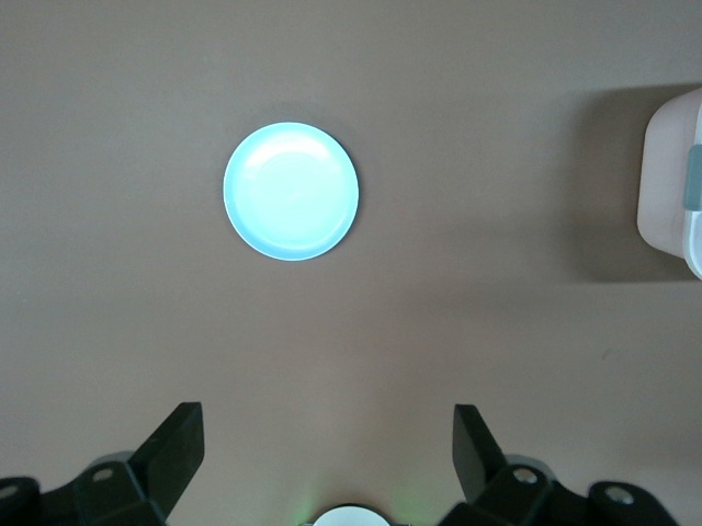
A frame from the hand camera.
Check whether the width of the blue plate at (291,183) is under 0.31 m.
yes
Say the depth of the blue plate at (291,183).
0.581 m or so.
